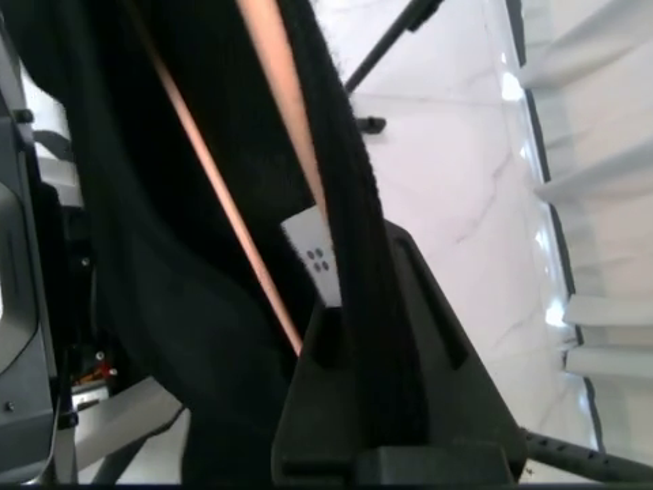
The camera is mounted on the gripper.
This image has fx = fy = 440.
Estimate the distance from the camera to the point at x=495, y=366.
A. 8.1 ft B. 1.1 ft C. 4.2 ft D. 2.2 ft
C
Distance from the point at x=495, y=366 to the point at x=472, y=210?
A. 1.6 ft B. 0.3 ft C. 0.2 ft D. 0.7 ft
A
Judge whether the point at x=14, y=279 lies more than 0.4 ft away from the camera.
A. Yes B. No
A
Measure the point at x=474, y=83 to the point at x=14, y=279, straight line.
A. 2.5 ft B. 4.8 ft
B
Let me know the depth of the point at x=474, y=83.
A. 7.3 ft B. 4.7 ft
B
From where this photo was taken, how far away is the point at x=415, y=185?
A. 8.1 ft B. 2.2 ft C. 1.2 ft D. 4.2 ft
D
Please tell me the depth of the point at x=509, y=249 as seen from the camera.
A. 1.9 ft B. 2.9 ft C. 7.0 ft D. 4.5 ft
D
